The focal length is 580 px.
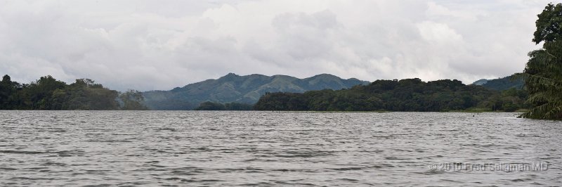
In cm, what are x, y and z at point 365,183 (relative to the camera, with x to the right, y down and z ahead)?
(431, 456, 2947)

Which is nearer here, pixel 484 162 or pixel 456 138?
pixel 484 162

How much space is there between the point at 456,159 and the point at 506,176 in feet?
33.1

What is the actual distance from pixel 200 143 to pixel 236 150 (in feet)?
35.3

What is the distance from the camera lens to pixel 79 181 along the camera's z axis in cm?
2953

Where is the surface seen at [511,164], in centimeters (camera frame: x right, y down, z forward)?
(1495, 458, 3753)

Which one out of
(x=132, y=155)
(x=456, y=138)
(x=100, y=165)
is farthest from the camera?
(x=456, y=138)

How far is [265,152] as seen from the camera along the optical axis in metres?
47.0

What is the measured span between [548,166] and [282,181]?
1743cm

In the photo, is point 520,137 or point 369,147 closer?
point 369,147

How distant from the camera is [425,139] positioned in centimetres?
6650

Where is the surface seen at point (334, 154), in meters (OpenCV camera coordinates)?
(4.24, 4.80, 45.72)

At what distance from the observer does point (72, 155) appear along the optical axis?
4412 centimetres

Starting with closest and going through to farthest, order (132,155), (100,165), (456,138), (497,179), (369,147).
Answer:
(497,179)
(100,165)
(132,155)
(369,147)
(456,138)

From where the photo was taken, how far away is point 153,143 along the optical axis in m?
58.3

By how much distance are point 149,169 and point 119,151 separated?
13.7 m

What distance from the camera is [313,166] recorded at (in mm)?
36969

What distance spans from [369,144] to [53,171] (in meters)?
32.5

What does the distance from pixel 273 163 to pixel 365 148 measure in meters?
15.1

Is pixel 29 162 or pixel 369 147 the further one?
pixel 369 147

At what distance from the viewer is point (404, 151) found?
48312mm

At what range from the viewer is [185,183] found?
29047mm

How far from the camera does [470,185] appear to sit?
92.6 ft
